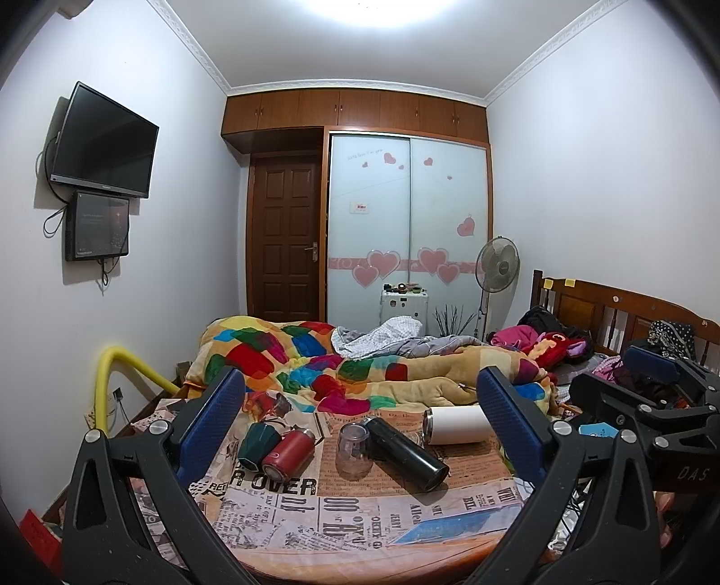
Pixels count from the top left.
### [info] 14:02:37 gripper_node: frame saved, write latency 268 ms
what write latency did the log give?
the log gave a write latency of 268 ms.

### Give me the range from the camera to the dark green cup located at (256, 443). Measure in cm. Roughly is fine. Write numbers in words.
Forty-four centimetres

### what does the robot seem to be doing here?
it looks like it's getting ready to pick up or sort the cups and bottles in front of it.

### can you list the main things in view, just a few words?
cups and bottles, patchwork blanket, wall tv, fan, wardrobe, door

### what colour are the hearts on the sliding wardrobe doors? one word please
pink

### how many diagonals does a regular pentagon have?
a regular pentagon has five diagonals.

